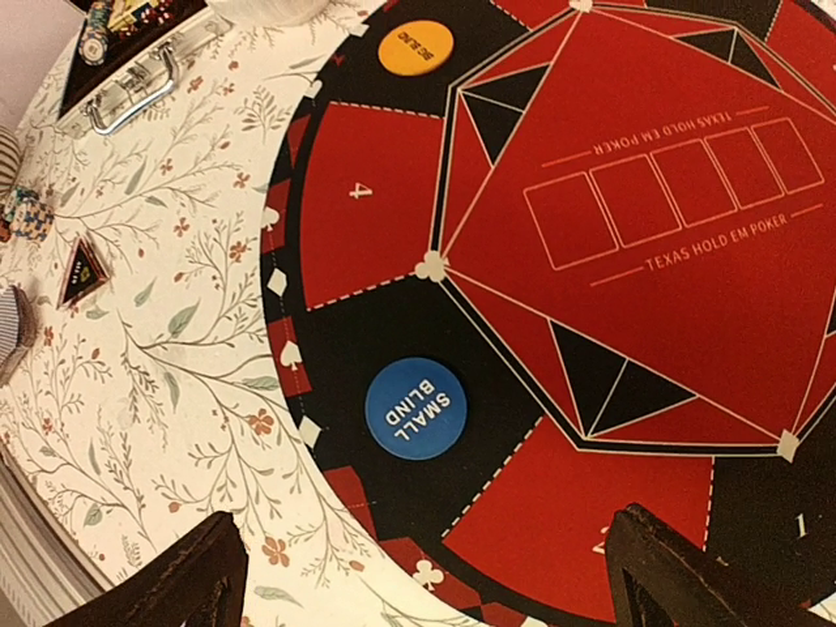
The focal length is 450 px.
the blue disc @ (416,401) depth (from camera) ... 21 centimetres
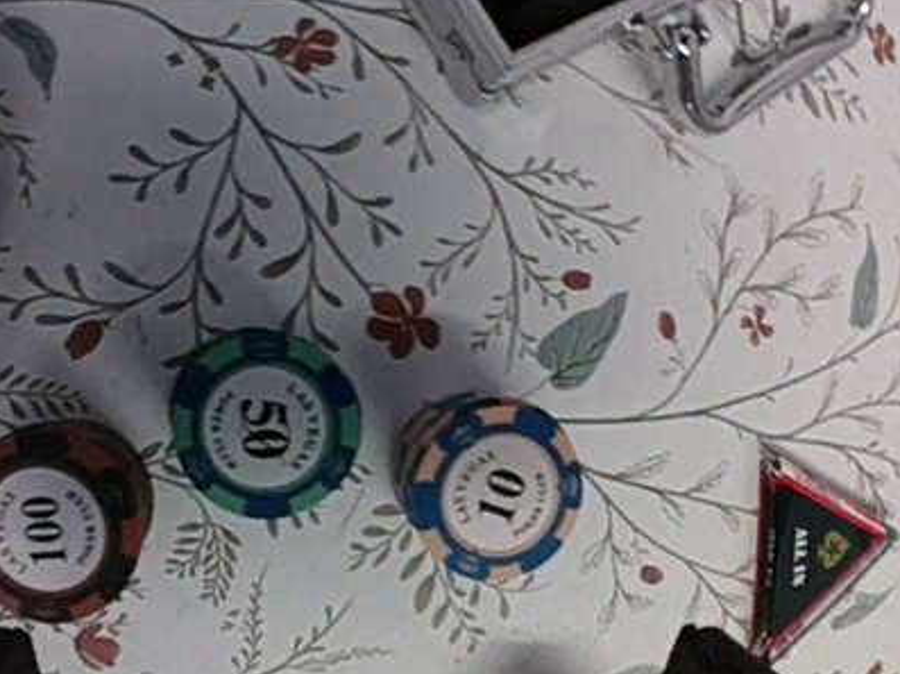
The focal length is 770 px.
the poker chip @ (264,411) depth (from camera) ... 16 centimetres
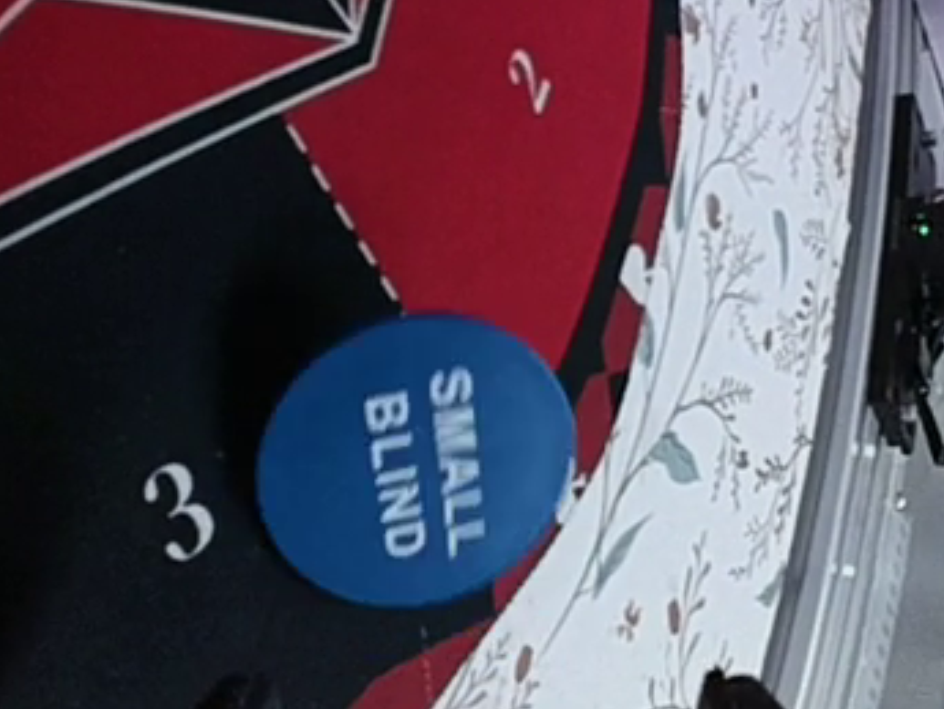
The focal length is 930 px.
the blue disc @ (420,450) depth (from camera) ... 13 centimetres
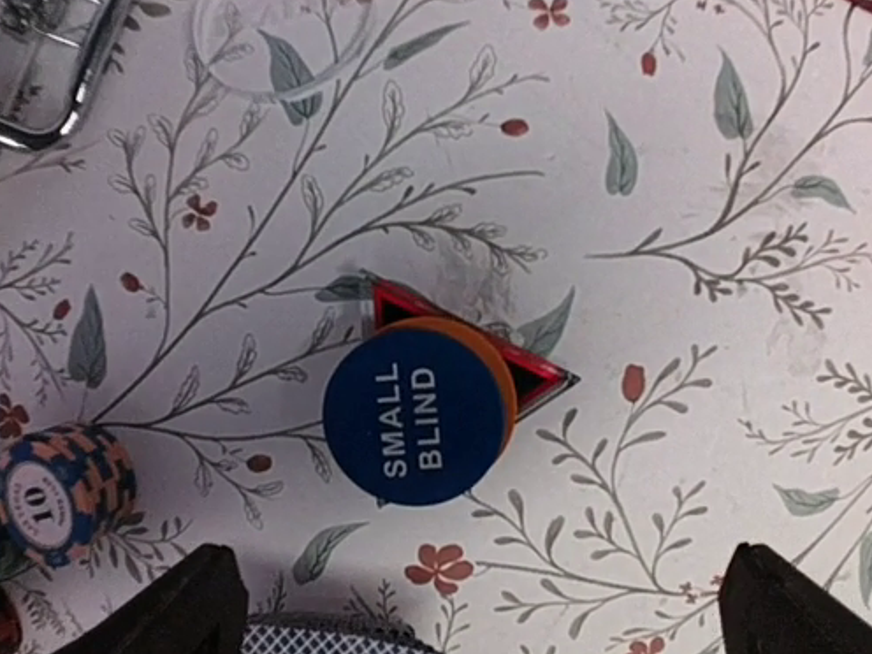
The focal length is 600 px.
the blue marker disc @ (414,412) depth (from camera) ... 15 centimetres
